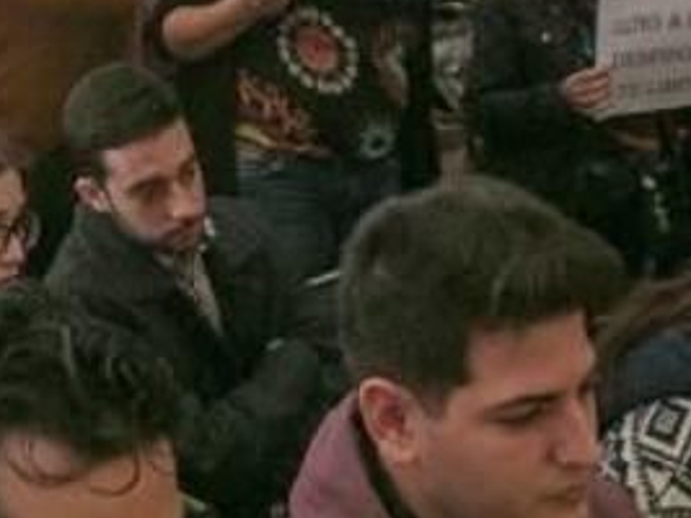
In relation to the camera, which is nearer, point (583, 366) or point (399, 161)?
point (583, 366)

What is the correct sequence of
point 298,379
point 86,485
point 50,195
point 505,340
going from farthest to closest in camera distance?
1. point 50,195
2. point 298,379
3. point 505,340
4. point 86,485

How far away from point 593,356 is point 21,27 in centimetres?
203

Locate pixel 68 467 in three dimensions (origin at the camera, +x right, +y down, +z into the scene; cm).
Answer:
(-19, 14, 125)

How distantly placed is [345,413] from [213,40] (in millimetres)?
1929

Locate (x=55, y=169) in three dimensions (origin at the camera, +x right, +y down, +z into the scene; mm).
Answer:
(-563, -174, 3545)

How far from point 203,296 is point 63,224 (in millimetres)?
811

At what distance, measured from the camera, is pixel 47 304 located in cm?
137

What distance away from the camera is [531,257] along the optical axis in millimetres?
1640

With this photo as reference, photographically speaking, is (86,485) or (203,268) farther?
(203,268)

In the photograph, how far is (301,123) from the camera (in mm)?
3566

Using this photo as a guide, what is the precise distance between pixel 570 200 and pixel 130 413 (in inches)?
101

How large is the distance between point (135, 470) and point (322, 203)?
7.57 feet

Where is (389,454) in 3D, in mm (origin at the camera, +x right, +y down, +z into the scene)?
(37, 170, 1622)

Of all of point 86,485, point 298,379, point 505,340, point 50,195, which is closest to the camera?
point 86,485

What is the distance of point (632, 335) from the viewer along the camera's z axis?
1965mm

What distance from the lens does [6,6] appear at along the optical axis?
138 inches

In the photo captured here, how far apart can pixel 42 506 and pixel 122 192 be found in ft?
4.71

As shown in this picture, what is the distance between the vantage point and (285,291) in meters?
2.93

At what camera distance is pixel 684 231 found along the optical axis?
13.2 feet

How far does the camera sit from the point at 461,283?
5.33 ft

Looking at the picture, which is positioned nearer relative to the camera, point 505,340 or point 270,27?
point 505,340

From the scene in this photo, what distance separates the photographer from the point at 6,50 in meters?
3.50
